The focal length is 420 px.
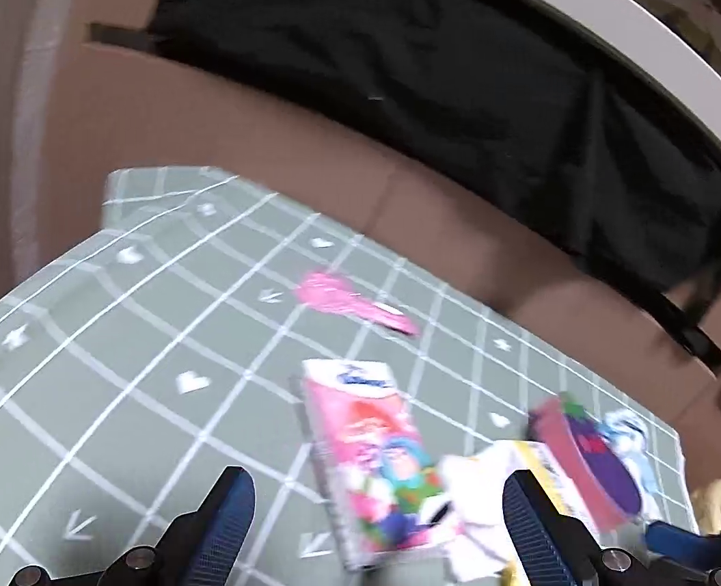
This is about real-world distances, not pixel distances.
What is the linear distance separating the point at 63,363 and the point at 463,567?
23.2cm

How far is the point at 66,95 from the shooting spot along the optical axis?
1.367 ft

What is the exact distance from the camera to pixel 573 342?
406mm

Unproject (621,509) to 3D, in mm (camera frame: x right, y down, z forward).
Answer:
(167, 130, 202)

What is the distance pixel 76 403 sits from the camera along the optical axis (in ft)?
0.534

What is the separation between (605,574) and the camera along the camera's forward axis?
57 mm

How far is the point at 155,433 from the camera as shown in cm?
17.2

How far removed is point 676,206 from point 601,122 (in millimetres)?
106

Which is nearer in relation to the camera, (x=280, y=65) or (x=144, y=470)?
(x=144, y=470)

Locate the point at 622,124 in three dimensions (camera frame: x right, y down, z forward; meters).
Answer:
(0.222, -0.156, 0.293)

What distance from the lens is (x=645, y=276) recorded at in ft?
1.113

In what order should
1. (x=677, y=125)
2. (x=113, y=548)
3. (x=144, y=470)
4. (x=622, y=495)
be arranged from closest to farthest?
1. (x=113, y=548)
2. (x=144, y=470)
3. (x=622, y=495)
4. (x=677, y=125)

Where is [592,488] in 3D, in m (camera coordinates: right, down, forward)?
(0.145, 0.117, 0.211)

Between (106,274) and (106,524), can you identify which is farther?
(106,274)

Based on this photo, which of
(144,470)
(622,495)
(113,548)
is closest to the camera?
(113,548)

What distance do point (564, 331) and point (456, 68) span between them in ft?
0.918

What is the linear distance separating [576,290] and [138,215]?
15.86 inches

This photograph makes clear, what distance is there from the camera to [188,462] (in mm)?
168

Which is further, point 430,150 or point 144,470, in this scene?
point 430,150

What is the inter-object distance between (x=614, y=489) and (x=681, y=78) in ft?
1.101

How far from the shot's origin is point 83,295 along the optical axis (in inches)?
8.36

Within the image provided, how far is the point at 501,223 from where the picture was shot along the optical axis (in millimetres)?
379

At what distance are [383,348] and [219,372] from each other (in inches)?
4.75
